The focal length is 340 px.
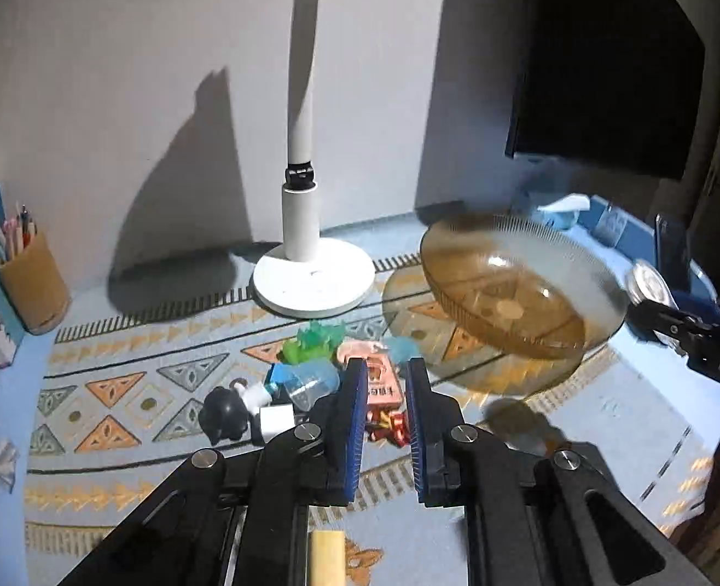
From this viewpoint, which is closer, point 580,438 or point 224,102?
point 580,438

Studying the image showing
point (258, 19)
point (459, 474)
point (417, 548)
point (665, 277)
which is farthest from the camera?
point (665, 277)

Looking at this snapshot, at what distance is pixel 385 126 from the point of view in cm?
44.4

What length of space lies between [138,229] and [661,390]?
2.395ft

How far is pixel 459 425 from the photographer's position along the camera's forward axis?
84 millimetres

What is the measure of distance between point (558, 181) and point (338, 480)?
2.601ft

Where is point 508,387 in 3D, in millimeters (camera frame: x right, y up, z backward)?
(149, -97, -309)

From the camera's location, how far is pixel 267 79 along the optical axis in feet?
1.141

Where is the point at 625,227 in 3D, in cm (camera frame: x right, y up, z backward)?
(54.0, 13.2, -52.1)

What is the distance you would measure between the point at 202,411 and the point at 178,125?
1.086 feet

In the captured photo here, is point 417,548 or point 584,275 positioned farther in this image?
point 584,275

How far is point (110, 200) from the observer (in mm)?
351

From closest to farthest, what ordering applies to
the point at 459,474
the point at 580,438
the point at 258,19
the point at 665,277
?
the point at 459,474 → the point at 580,438 → the point at 258,19 → the point at 665,277

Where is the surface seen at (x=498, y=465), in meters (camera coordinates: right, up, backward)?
(0.031, -0.040, -0.066)

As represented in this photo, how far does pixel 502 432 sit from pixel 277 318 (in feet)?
0.878

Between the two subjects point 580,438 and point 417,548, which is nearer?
point 417,548

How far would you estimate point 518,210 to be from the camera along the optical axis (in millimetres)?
611

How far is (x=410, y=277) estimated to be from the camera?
1.482 feet

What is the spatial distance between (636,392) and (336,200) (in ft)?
1.608

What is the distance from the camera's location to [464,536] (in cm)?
19.6

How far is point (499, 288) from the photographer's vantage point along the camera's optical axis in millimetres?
434

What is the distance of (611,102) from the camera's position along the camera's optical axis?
41.7 cm

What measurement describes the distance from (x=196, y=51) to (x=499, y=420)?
0.520 m
